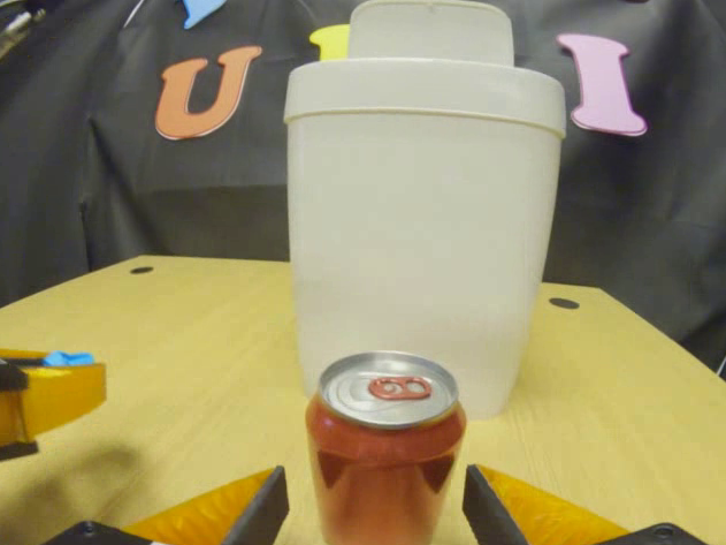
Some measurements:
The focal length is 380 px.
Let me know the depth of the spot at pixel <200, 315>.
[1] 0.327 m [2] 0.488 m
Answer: 2
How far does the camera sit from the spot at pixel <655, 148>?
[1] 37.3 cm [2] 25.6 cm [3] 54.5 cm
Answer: 3
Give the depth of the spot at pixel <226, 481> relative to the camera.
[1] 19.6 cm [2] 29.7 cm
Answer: 1
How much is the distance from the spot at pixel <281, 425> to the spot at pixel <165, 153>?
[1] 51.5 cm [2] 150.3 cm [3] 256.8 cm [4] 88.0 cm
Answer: 4
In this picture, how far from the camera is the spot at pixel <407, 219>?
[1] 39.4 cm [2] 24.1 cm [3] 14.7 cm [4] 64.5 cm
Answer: 2
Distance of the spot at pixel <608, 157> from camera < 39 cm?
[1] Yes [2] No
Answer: 2
